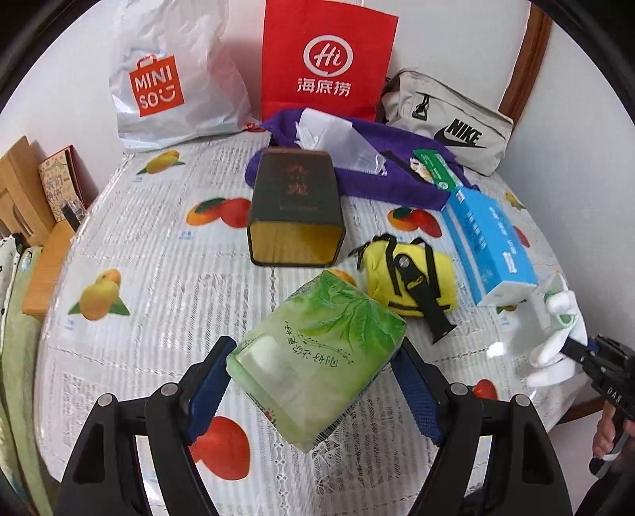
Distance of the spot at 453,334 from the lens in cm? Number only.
21.5

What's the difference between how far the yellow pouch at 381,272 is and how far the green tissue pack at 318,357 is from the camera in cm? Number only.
12.6

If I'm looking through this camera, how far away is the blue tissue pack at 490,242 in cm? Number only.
22.1

